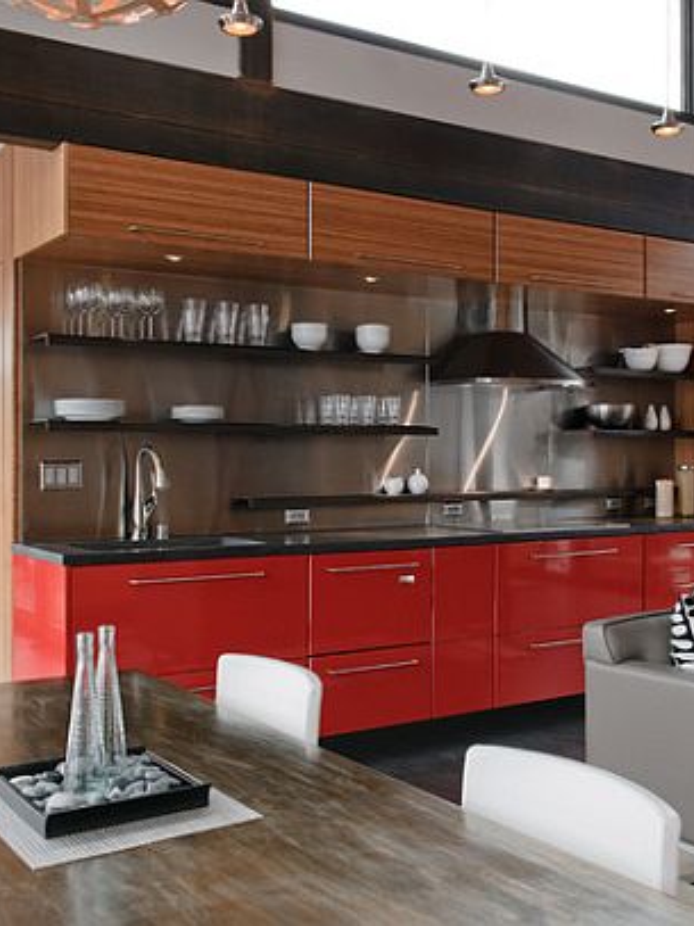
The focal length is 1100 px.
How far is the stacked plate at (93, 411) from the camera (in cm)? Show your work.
Edges: (52, 409), (125, 409)
Real size: about 28.0 cm
Size in pixels = 125 - 52 = 73 px
Depth = focal length * real size / size in pixels = 1100 * 28.0 / 73 = 421.9 cm
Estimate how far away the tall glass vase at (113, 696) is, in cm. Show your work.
Edges: (103, 625), (115, 765)
Real size: about 20.4 cm
Size in pixels = sqrt((115 - 103)^2 + (765 - 625)^2) = 141 px
Depth = focal length * real size / size in pixels = 1100 * 20.4 / 141 = 159.1 cm
